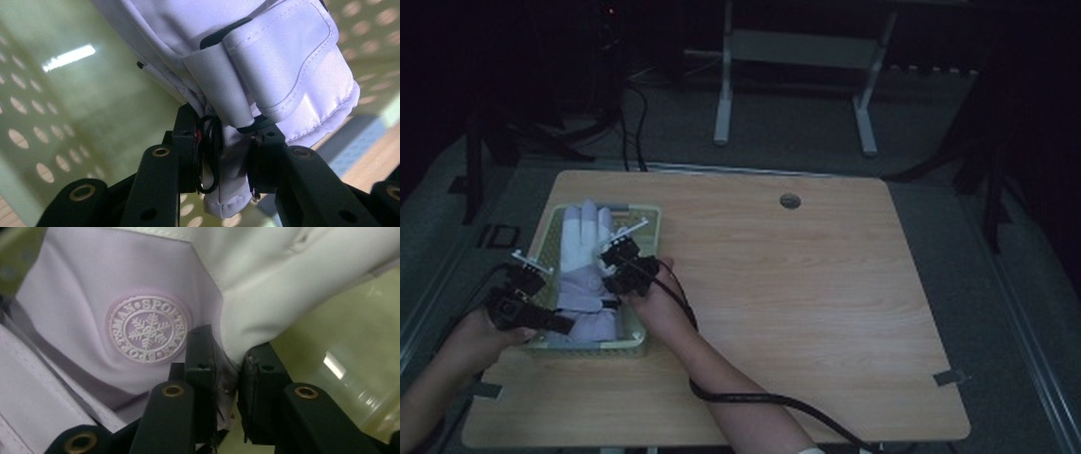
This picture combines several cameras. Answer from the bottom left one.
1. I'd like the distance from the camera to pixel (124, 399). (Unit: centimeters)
Its depth is about 9.5 cm.
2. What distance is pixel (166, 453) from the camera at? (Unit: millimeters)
The camera is 50 mm from pixel (166, 453).
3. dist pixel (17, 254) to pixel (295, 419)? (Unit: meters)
Straight line: 0.170 m.
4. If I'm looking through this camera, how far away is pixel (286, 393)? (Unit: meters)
0.071 m from the camera.
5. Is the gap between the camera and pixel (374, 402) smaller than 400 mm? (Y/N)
Y
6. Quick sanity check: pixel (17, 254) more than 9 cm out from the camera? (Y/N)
Y
